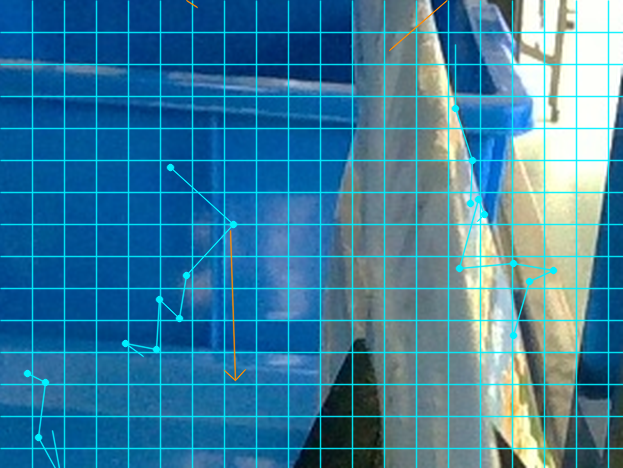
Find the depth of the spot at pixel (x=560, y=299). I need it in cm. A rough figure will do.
56
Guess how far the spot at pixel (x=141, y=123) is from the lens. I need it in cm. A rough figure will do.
42
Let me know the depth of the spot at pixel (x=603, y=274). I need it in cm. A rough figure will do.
31
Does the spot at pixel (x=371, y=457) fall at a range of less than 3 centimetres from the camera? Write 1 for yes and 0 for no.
0
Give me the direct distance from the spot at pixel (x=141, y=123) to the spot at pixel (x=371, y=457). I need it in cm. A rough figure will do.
36
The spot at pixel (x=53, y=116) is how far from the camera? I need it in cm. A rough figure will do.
42
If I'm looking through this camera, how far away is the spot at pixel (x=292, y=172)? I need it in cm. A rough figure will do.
43
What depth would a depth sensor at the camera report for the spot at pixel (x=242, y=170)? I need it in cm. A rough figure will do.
43
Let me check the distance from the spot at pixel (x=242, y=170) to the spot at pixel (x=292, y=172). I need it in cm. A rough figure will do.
2
